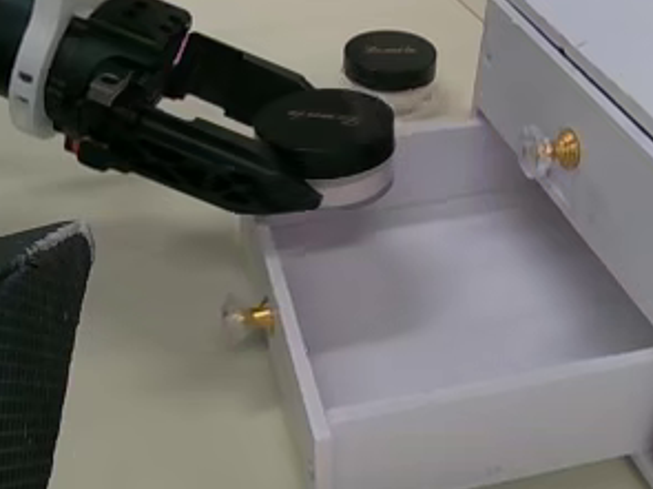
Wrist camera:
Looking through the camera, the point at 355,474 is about 26.6 centimetres away.
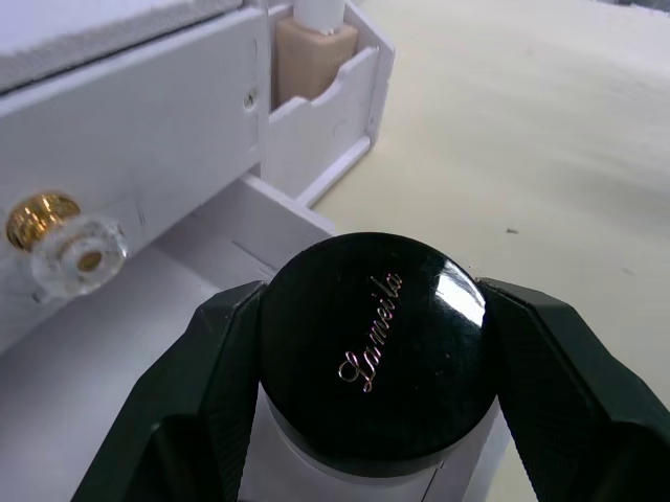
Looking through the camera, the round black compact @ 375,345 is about 7.9 centimetres away.
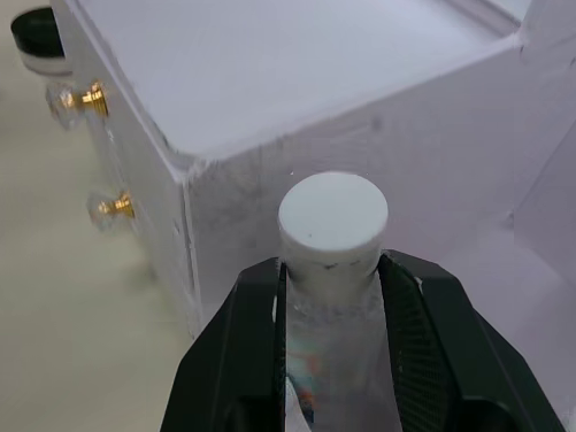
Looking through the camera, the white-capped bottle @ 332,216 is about 9.0 centimetres away.
